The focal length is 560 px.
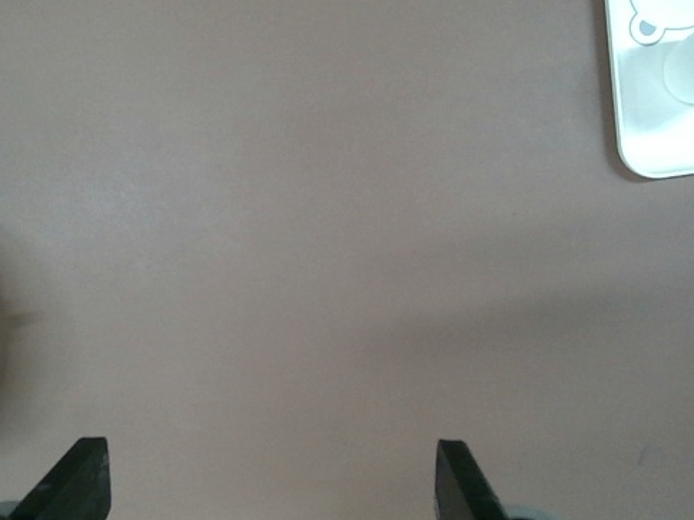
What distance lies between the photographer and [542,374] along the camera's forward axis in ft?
1.72

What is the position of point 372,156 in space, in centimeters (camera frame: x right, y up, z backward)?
(2.2, 9.2, -49.9)

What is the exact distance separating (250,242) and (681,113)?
1.314 feet

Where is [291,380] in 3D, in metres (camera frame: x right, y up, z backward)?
(-0.051, -0.111, -0.511)

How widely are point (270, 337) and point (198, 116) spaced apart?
0.21 meters

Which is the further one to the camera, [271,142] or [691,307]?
[691,307]

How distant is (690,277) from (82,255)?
1.818 feet

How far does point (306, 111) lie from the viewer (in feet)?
1.61

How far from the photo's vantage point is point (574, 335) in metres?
0.52

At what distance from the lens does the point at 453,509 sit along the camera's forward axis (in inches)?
5.20

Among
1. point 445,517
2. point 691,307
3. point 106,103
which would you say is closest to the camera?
point 445,517

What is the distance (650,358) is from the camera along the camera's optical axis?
0.53m

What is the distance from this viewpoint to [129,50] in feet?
1.57

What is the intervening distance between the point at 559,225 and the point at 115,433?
452 millimetres

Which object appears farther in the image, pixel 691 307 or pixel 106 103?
pixel 691 307

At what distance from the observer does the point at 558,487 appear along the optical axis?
20.98 inches

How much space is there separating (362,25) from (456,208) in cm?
18.3

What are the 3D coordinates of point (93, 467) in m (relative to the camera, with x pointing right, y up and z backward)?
(-0.064, -0.053, -0.136)

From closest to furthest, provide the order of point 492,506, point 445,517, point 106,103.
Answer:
point 492,506 < point 445,517 < point 106,103

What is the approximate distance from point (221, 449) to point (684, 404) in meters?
0.43

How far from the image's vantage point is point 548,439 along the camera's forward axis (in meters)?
0.53

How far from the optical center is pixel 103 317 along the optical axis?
0.50 metres
